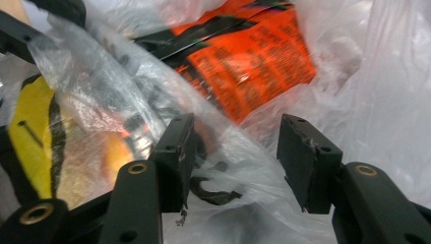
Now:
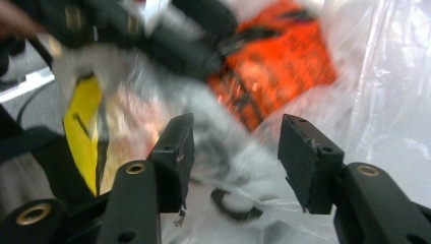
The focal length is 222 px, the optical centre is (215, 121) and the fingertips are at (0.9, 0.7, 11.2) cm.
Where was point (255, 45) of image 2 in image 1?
[222, 40]
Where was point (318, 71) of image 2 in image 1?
[294, 68]
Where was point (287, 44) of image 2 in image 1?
[257, 37]
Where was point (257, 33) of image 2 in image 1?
[223, 23]
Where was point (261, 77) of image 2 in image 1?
[229, 76]
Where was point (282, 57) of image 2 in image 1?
[251, 53]
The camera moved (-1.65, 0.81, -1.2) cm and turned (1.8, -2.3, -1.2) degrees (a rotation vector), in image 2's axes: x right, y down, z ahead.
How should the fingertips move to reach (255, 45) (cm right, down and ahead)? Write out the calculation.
Match in image 1: (222, 40)
Lens distortion: small
With the camera's turn undone = (222, 40) rotated by (-1.8, 2.3, 1.2) degrees = (232, 48)
Disparity in x = 232 - 255 = -23 px
Pixels from centre = 232 - 215 = 17 px
Depth = (focal length × move right - pixels from centre × move ahead) / disparity = (222 × (-1.65) - 17 × (-1.2)) / (-23) = (-366.3 - (-20.4)) / (-23) = -345.9 / (-23) = 15.0 cm
Right of the camera = (x - centre x) × depth / focal length = (255 - 215) × 15.0 / 222 = 2.7 cm
Down from the camera = (y - centre y) × depth / focal length = (45 - 121) × 15.0 / 222 = -5.1 cm
Offset = (right, down, depth) - fingertips = (2.7, -5.1, 15.0) - (0.9, 0.7, 11.2) = (1.8, -5.8, 3.8) cm
Between the fingers? no
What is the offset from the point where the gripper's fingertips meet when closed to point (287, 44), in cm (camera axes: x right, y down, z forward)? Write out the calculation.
Match in image 1: (257, 37)
Lens distortion: small
With the camera's turn undone = (257, 37) rotated by (-1.8, 2.3, 1.2) degrees = (267, 45)
Disparity in x = 267 - 287 = -20 px
Pixels from centre = 267 - 215 = 52 px
Depth = (focal length × move right - pixels from centre × move ahead) / disparity = (222 × (-1.65) - 52 × (-1.2)) / (-20) = (-366.3 - (-62.4)) / (-20) = -303.9 / (-20) = 15.2 cm
Right of the camera = (x - centre x) × depth / focal length = (287 - 215) × 15.2 / 222 = 4.9 cm
Down from the camera = (y - centre y) × depth / focal length = (44 - 121) × 15.2 / 222 = -5.3 cm
Offset = (right, down, depth) - fingertips = (4.9, -5.3, 15.2) - (0.9, 0.7, 11.2) = (4.0, -6.0, 4.0) cm
Between the fingers? no
